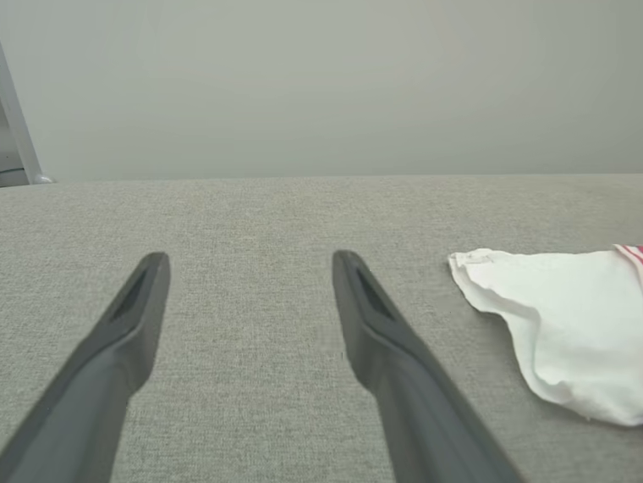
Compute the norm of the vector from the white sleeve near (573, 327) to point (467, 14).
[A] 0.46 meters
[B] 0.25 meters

A

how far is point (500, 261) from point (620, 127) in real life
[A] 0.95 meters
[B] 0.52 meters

B

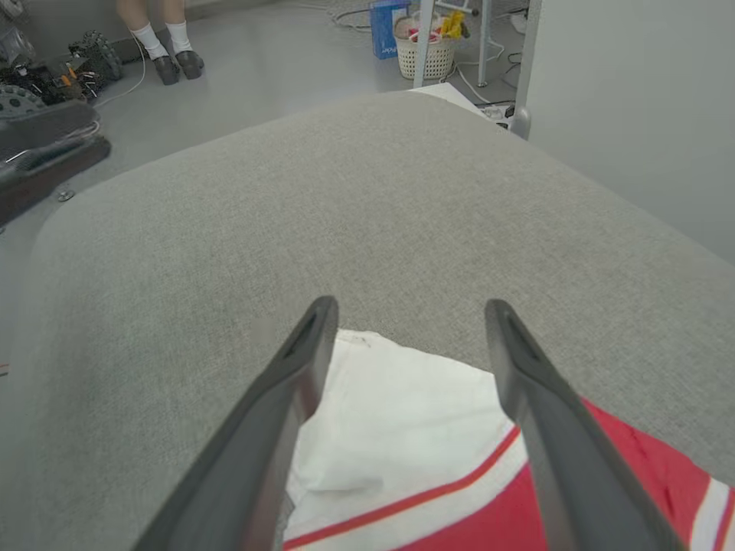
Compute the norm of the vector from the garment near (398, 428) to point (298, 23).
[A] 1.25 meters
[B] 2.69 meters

B

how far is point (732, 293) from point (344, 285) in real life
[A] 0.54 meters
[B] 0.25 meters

B

